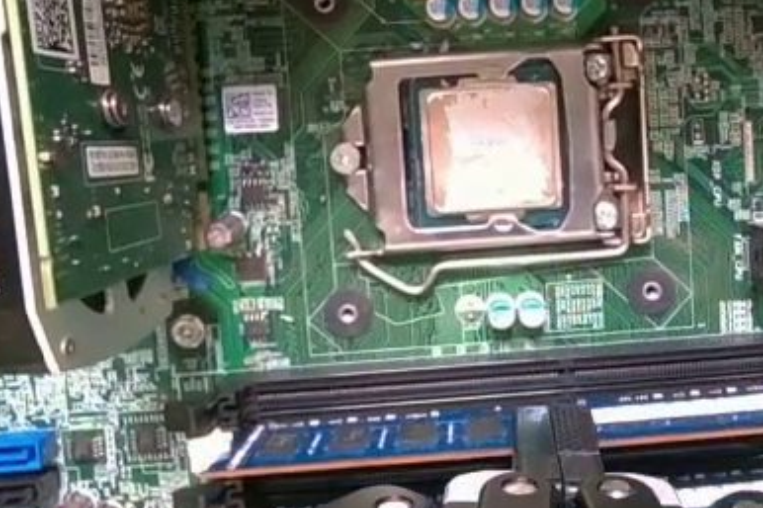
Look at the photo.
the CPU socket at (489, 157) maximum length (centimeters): 7.2
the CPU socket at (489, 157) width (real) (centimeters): 5.1
